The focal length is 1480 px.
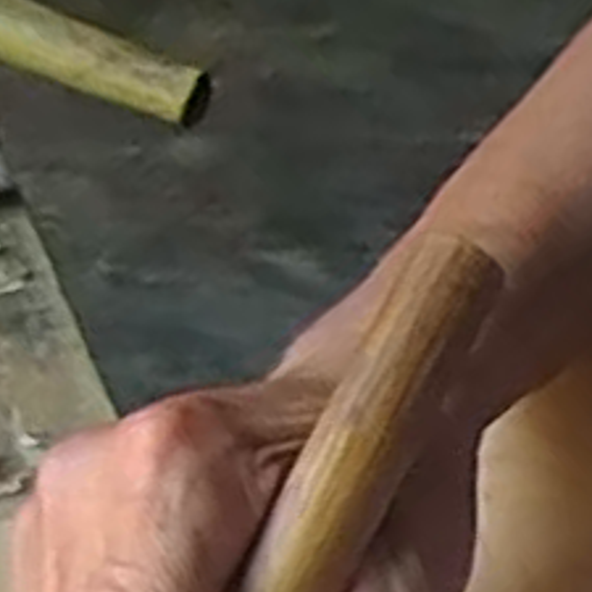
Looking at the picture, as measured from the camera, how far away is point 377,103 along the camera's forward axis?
174.9 centimetres

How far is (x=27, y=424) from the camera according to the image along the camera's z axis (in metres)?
0.491

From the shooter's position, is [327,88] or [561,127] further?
[327,88]

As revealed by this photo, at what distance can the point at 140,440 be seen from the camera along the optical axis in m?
0.266

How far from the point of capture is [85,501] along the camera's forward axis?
0.274 m

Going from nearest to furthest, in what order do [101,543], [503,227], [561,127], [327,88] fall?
[101,543]
[503,227]
[561,127]
[327,88]

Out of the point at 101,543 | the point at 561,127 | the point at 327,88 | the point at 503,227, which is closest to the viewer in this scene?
the point at 101,543

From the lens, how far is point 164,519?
25.6cm

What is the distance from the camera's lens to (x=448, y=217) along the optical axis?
40.4 centimetres

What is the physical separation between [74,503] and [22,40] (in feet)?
1.421

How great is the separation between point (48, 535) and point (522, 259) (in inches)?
6.07

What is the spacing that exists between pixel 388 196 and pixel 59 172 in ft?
1.160

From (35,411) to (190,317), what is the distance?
2.771 ft

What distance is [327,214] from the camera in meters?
1.555

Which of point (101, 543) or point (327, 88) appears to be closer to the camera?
point (101, 543)

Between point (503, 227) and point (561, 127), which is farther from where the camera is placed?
point (561, 127)

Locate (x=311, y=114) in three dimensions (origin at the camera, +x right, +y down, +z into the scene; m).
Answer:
(0.018, -0.208, 1.708)

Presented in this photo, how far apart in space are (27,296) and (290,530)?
0.308 meters

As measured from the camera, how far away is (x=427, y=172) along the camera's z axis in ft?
5.588

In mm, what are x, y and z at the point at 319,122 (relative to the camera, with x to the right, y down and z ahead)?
(27, -198, 1697)

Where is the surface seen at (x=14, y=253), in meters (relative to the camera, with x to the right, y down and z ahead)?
(-0.109, -0.016, 0.573)

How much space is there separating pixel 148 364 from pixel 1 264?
0.723 meters

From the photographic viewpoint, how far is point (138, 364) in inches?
50.40
